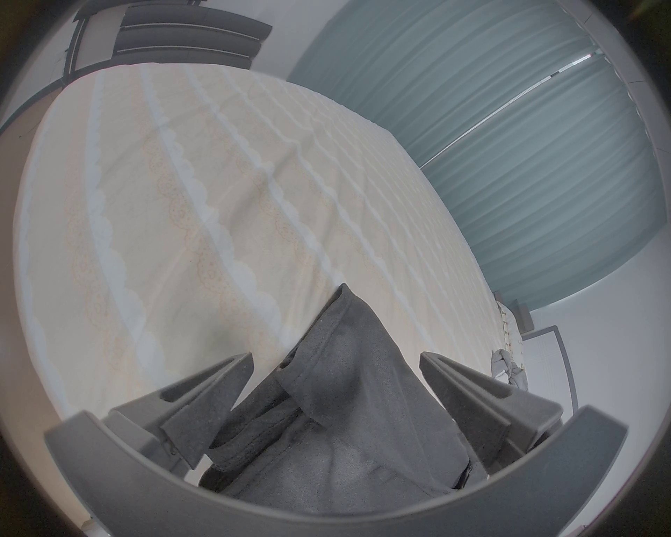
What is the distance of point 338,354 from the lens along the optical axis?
13.2cm

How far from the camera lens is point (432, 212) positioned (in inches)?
23.79

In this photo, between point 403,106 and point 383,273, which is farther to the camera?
point 403,106

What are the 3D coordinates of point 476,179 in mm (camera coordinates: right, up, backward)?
(1017, 639, -1013)

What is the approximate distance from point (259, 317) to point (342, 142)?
15.39 inches

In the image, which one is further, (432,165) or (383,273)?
(432,165)

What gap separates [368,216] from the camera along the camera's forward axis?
0.881 feet

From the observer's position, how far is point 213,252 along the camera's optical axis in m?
0.111

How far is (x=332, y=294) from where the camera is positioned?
0.167m

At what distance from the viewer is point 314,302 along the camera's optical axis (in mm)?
150

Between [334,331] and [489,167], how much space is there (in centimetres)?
152.6

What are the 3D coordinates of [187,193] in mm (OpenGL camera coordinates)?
(-114, 58, -111)

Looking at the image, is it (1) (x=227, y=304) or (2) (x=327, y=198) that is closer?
(1) (x=227, y=304)

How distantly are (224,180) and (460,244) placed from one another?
0.937 meters

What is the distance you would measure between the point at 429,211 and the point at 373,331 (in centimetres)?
56.6

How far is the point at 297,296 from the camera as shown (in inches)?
5.64

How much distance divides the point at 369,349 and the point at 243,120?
0.313 metres

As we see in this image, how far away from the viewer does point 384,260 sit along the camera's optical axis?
247 mm

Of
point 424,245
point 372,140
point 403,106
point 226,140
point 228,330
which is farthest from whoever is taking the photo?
point 403,106

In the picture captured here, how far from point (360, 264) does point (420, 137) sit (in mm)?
1431

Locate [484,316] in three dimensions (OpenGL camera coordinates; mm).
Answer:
(589, -188, -577)

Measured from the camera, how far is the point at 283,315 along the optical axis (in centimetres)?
12.9

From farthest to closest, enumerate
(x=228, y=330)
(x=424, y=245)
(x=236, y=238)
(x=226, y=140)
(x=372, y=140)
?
(x=372, y=140) → (x=424, y=245) → (x=226, y=140) → (x=236, y=238) → (x=228, y=330)
